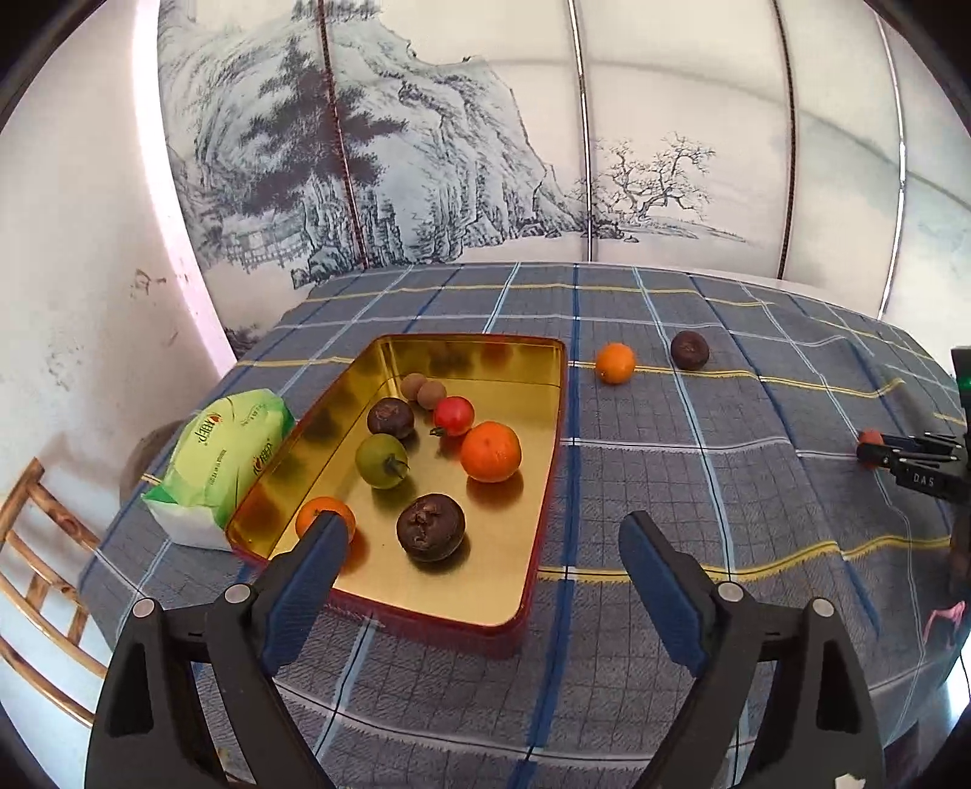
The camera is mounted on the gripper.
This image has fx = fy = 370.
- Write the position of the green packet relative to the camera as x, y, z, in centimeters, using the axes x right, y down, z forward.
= (-18.5, 2.9, 21.6)
